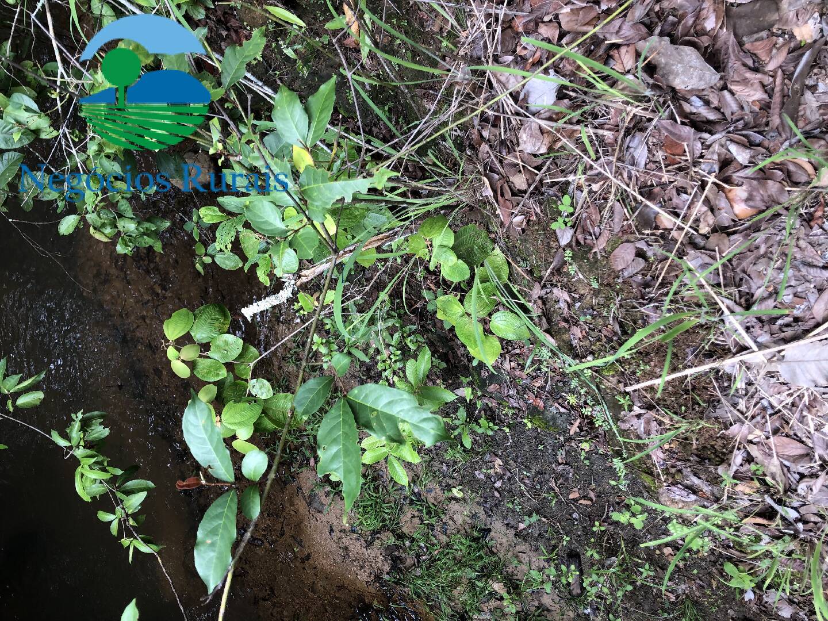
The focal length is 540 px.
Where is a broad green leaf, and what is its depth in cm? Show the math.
Position in the image: (340, 451)
Edge pixels: (334, 404), (347, 513)
Size in pixels = √((347 - 334)² + (513 - 404)²) = 110 px
Physical size ≈ 12.0 cm
Depth = focal length × physical size / size in pixels = 540 × 12.0 / 110 = 58.9 cm
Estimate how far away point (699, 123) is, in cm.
78.4
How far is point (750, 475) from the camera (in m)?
0.862
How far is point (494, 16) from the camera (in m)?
0.871
